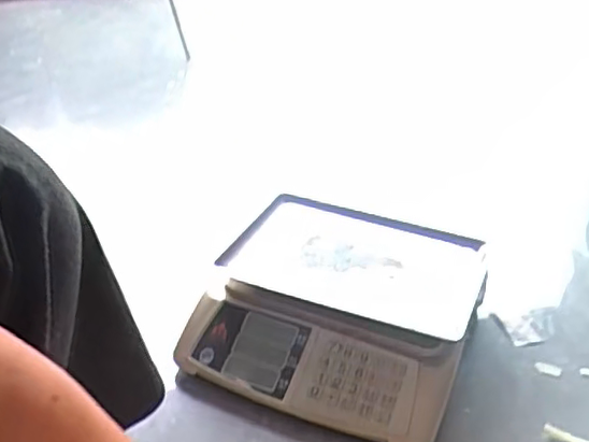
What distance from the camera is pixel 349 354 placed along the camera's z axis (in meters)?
0.810

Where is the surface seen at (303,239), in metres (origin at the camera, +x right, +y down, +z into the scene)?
(0.013, 0.026, 0.957)

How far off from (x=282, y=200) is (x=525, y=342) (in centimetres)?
40.4

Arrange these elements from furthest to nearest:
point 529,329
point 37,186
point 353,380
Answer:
point 529,329 > point 353,380 > point 37,186

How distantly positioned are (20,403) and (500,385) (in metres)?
0.706

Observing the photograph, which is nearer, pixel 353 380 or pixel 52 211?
pixel 52 211

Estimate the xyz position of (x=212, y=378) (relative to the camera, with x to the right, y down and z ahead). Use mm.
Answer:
(-102, 195, 827)

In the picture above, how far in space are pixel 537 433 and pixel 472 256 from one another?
0.249m

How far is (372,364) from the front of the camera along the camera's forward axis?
31.46 inches

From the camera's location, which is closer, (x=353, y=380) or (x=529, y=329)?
(x=353, y=380)

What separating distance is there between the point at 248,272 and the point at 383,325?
0.192 metres

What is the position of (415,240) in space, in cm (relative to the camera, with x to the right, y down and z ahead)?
(17.3, 2.8, 96.3)

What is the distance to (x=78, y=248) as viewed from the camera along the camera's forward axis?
416 mm

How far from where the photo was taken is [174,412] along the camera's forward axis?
801 millimetres

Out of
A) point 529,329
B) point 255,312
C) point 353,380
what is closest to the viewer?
point 353,380

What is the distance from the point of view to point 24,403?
0.294m

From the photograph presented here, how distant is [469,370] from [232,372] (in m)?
0.313

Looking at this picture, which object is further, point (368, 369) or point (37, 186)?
point (368, 369)

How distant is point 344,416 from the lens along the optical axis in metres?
0.775

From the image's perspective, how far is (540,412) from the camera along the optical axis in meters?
0.834

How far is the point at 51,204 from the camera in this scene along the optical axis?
0.379 meters

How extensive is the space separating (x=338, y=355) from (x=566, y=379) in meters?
0.321

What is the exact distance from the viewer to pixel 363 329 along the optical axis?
2.694ft
